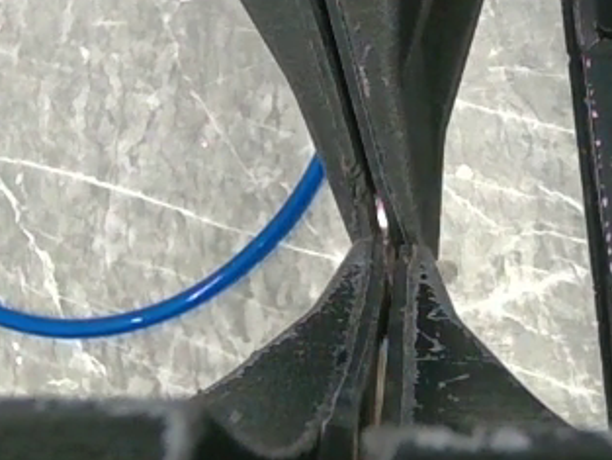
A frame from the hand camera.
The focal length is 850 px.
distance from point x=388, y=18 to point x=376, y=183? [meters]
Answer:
roughly 0.033 m
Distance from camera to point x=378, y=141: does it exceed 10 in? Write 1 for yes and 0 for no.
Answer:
0
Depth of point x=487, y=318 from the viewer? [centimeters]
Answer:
roughly 49.3 cm
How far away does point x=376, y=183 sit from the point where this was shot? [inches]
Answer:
roughly 6.5 in
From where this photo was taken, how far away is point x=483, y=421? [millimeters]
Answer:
roughly 76 mm
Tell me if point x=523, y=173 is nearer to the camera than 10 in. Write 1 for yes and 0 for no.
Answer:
0
